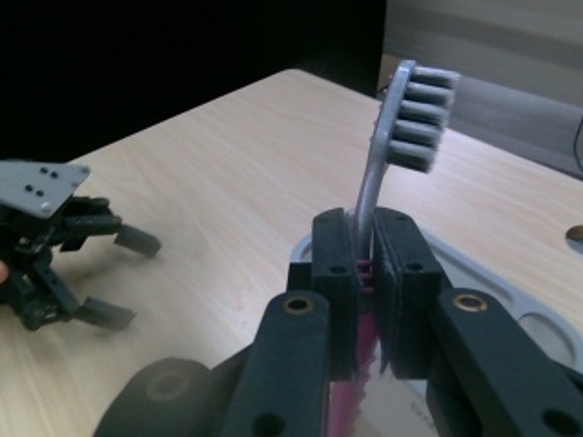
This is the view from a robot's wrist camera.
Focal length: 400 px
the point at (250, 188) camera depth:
475 mm.
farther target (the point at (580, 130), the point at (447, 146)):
The point at (580, 130).
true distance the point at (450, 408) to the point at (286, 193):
397 mm.
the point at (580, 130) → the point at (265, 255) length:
1430 mm.
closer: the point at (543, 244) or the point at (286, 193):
The point at (543, 244).
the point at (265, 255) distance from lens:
390 mm.
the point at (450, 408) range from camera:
67 mm.
